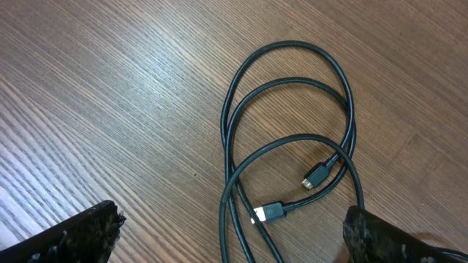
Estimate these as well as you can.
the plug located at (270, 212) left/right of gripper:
right
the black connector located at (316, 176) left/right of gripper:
right
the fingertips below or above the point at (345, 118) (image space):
below
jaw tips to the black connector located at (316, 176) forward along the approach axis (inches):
4
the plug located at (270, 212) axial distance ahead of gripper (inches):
3
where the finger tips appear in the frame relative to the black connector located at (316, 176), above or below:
below
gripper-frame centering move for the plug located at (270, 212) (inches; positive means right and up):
(1, -3)
